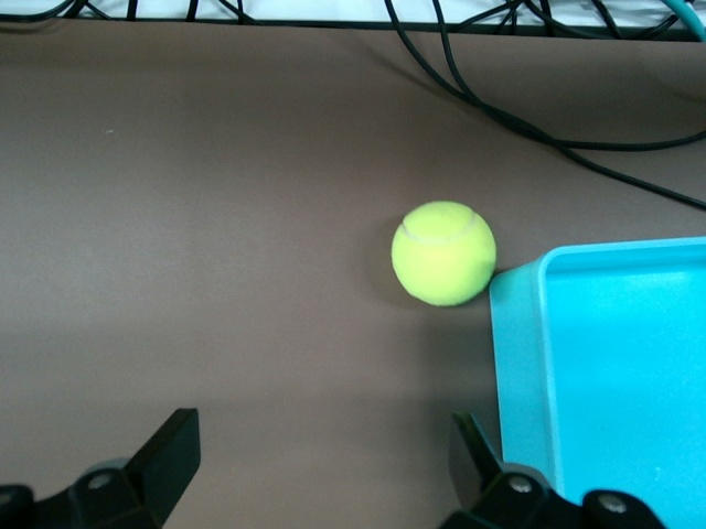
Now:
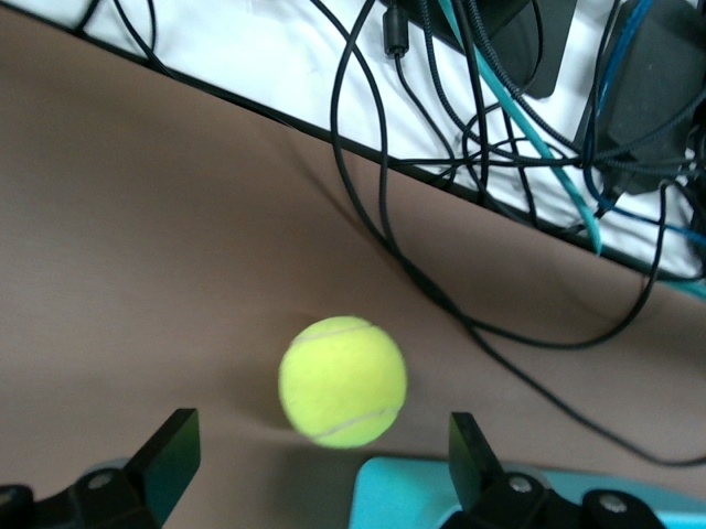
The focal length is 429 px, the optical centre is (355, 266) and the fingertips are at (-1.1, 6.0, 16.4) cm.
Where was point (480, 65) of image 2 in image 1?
out of view
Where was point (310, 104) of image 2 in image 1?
[369, 5]
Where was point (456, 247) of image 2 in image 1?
[533, 82]
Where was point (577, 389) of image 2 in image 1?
[700, 181]
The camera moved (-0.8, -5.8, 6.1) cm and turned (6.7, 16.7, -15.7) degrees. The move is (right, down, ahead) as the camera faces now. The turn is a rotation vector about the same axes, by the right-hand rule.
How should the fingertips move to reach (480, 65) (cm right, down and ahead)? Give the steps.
Match in image 1: out of view, so can't triangulate
Depth by eye ≈ 29.7 cm
Right of the camera ≈ 8.7 cm
Down from the camera ≈ -14.1 cm
From the fingertips = (right, down, depth) − fingertips = (8.7, -14.1, 29.7) − (-1.1, 6.0, 16.4) = (9.8, -20.1, 13.3) cm
Between the fingers? no
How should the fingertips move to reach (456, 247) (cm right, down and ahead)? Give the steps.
Match in image 1: (533, 82)
Lens distortion: small
Corrected for the turn = (533, 82) rotated by (-6.7, -16.7, 15.7) degrees = (427, 183)
Shift in y = 183 − 247 = -64 px
Pixels from centre = 183 − 266 = -83 px
Depth = (focal length × move down − pixels from centre × move ahead) / shift = (429 × (-5.8) − (-83) × 6.1) / (-64) = (-2488.2 − (-506.3)) / (-64) = -1981.9 / (-64) = 31.0 cm
Right of the camera = (x − centre x) × depth / focal length = (456 − 355) × 31.0 / 429 = 7.3 cm
Down from the camera = (y − centre y) × depth / focal length = (247 − 266) × 31.0 / 429 = -1.4 cm
From the fingertips = (right, down, depth) − fingertips = (7.3, -1.4, 31.0) − (-1.1, 6.0, 16.4) = (8.4, -7.4, 14.6) cm
Between the fingers? no
